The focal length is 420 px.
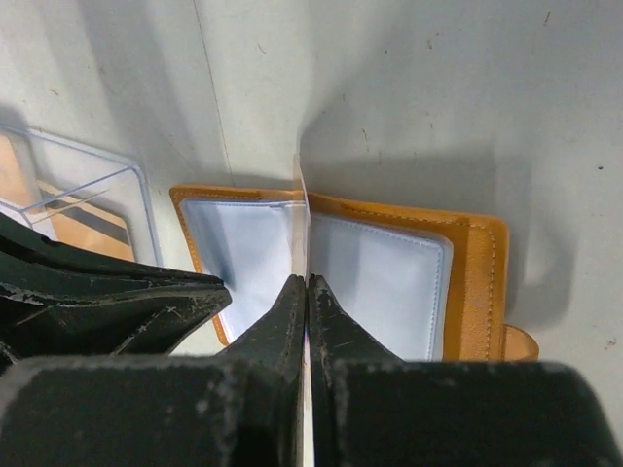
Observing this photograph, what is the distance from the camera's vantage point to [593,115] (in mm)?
114

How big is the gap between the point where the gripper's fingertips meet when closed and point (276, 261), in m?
0.047

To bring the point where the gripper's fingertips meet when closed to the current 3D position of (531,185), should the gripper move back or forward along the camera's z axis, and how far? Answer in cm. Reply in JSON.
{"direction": "back", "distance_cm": 2.0}

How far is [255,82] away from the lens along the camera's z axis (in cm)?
16.3

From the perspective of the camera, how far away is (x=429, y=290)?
156mm

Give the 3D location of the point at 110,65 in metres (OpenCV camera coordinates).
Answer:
(-0.097, -0.081, 0.200)

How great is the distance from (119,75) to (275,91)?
91mm

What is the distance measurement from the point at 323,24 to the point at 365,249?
0.082 meters

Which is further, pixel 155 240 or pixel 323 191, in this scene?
pixel 155 240

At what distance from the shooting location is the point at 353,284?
175 millimetres

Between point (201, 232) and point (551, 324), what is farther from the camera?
point (201, 232)

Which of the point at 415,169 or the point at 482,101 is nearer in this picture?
the point at 482,101

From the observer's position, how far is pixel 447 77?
0.128 m

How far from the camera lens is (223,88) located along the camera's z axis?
172mm

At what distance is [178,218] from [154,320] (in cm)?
6.2

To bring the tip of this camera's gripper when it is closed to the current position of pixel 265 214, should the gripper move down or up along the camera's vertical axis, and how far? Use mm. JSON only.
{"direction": "up", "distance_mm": 26}

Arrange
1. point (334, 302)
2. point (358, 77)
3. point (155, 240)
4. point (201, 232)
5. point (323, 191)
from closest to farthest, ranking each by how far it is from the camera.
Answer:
point (334, 302) < point (358, 77) < point (323, 191) < point (201, 232) < point (155, 240)

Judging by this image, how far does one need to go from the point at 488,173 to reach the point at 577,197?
2.6cm

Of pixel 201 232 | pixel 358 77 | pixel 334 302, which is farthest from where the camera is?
pixel 201 232

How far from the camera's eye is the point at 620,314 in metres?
0.132

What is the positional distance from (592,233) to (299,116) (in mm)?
106

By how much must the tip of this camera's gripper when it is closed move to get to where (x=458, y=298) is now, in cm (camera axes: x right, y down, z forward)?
(5.5, 0.6, 0.3)

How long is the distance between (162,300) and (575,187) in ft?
0.523

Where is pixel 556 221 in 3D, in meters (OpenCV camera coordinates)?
(0.076, -0.004, 0.130)

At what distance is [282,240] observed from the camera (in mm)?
187

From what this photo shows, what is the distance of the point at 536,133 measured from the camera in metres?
0.122

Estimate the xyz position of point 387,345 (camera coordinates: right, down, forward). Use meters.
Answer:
(0.033, 0.048, 0.178)
